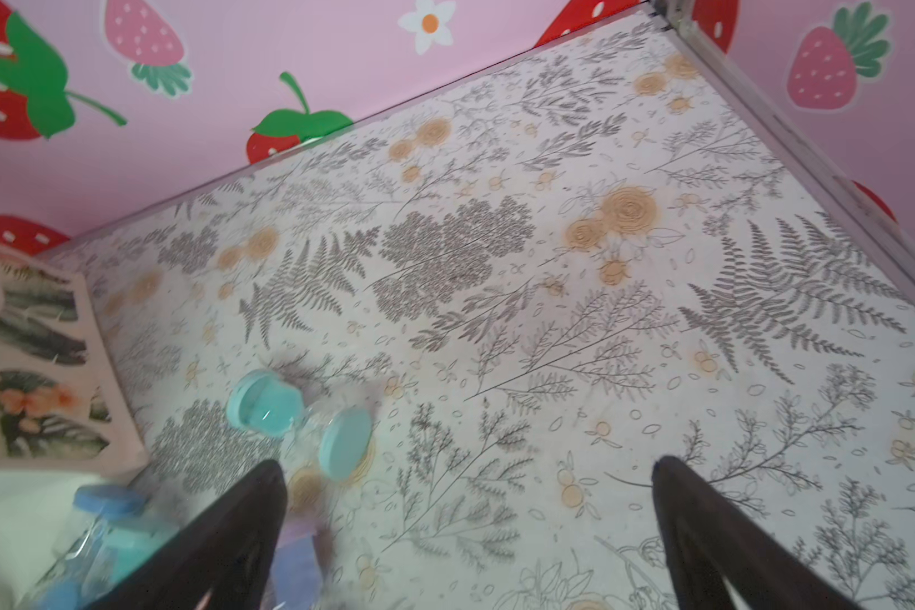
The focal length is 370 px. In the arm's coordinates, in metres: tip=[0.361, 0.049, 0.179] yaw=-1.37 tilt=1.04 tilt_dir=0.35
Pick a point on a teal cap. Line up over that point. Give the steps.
Teal cap: pixel (345, 439)
Going straight down, the gripper lands at: (536, 506)
Offset right in the picture ≈ -0.121 m
Offset up in the picture ≈ 0.035 m
Picture right, in the arm's axes = (cos(yaw), sin(yaw)) = (cos(-1.37), sin(-1.37)) = (0.199, -0.980)
Picture up, in the arm's axes = (-sin(yaw), cos(yaw)) = (0.980, 0.199)
Move = offset right × picture right + offset up × picture up = -0.121 × (0.199, -0.980) + 0.035 × (0.980, 0.199) = (0.010, 0.126) m
New position = tip + move = (0.361, 0.049) + (0.010, 0.126) = (0.371, 0.175) m
Length of the move = √(0.010² + 0.126²) = 0.126 m
Lined up before moving (within 0.02 m)? 0.126 ≥ 0.02, so no
